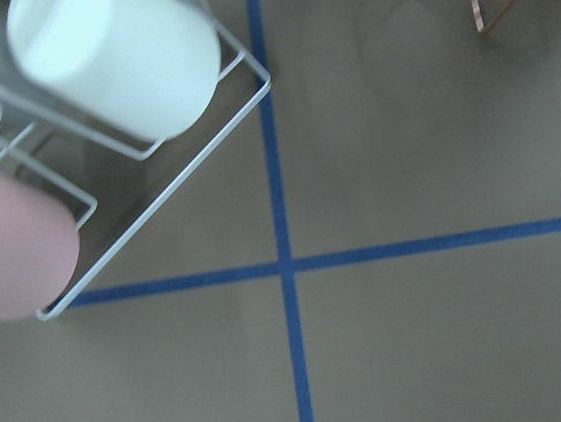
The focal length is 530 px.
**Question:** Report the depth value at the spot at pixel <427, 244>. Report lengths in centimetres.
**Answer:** 38.4 cm.

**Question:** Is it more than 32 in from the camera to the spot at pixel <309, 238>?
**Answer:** No.

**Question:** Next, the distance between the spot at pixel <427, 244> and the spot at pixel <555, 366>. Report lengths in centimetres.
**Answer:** 12.6 cm.

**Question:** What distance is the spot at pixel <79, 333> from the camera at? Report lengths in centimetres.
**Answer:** 38.7 cm.

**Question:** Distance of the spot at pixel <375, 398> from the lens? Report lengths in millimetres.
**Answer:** 371 mm.

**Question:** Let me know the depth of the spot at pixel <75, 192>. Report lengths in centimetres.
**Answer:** 39.7 cm.

